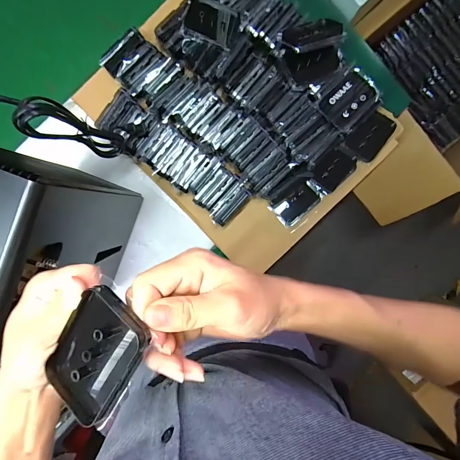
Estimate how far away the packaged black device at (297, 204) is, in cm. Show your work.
Endpoints: (277, 218), (311, 188)
Physical size ~ 8.5 cm
Size in the image = sqrt((311 - 277)**2 + (218 - 188)**2) = 45 px
Focal length ~ 300 px
Depth = focal length * physical size / size in the image = 300 * 8.5 / 45 = 56.7 cm
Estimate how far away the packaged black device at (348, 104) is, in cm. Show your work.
Endpoints: (328, 120), (370, 81)
Physical size ~ 9.7 cm
Size in the image = sqrt((370 - 328)**2 + (120 - 81)**2) = 57 px
Depth = focal length * physical size / size in the image = 300 * 9.7 / 57 = 51.1 cm
